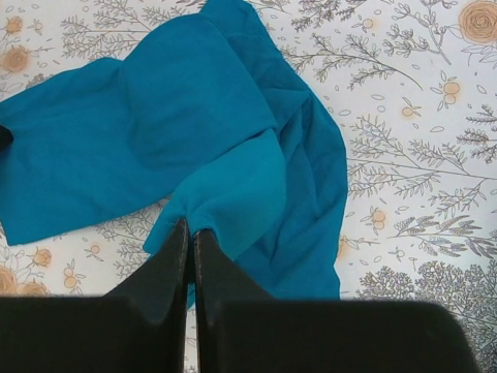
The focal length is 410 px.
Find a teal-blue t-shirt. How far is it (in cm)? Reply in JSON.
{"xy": [175, 119], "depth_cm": 32.9}
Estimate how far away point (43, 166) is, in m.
0.410
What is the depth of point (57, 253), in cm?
40.9
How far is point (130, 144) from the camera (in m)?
0.391
